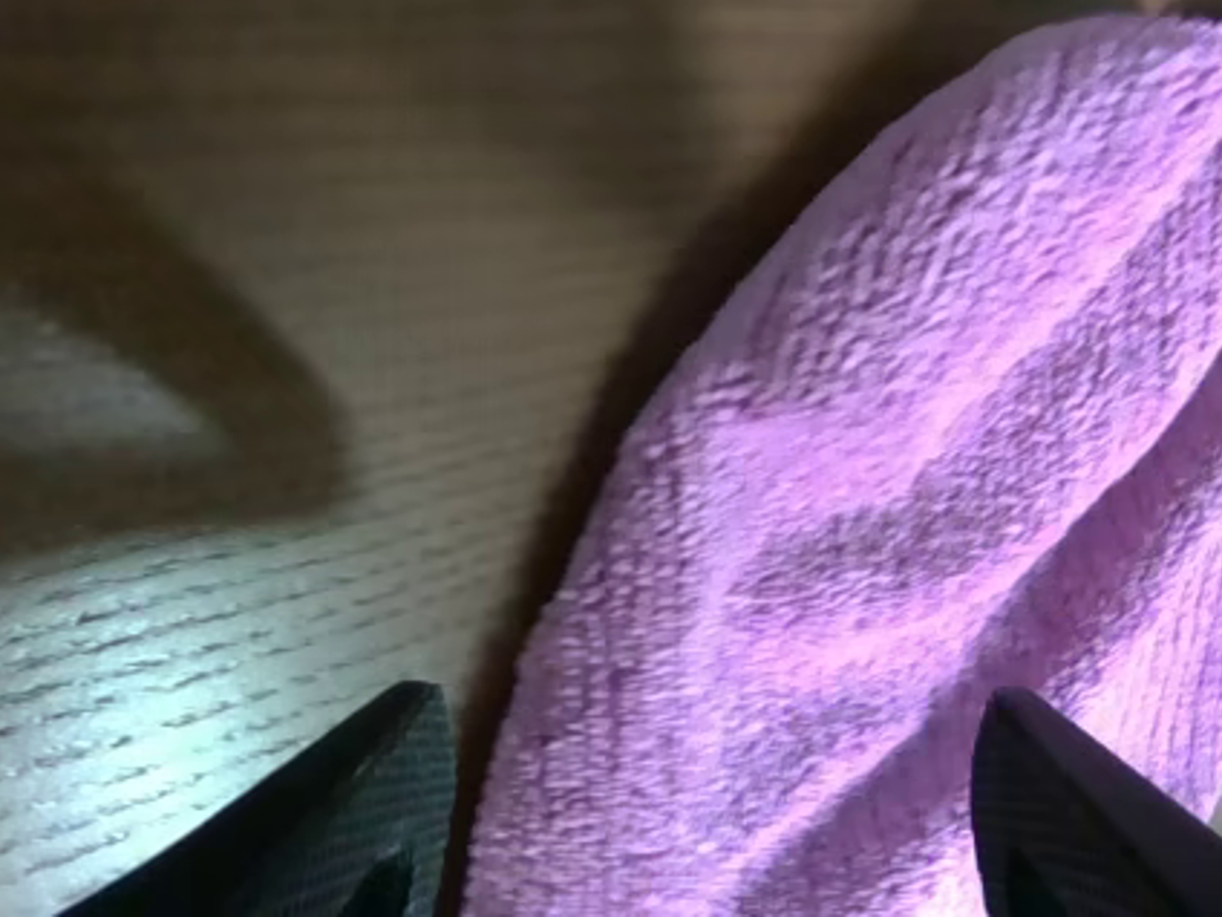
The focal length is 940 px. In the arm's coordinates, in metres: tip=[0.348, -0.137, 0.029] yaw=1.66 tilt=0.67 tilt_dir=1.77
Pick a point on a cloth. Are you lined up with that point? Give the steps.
Cloth: at (975, 457)
Going straight down, the gripper lands at: (498, 550)
Error right in the picture ≈ 0.085 m
Error up in the picture ≈ -0.005 m (measured in the arm's xy plane; from this camera angle, the point appears above the landing spot)
Picture right, in the arm's axes = (cos(yaw), sin(yaw)) = (cos(1.66), sin(1.66)) = (-0.089, 0.996)
Picture up, in the arm's axes = (-sin(yaw), cos(yaw)) = (-0.996, -0.089)
Move = error right * picture right + error up * picture up = 0.085 * (-0.089, 0.996) + (-0.005) * (-0.996, -0.089) = (-0.003, 0.085) m
Target = tip + move = (0.348, -0.137) + (-0.003, 0.085) = (0.345, -0.052) m
Length of the move = sqrt((-0.003)^2 + 0.085^2) = 0.085 m
Lined up (within 0.02 m)? 0.085 >= 0.02, so no
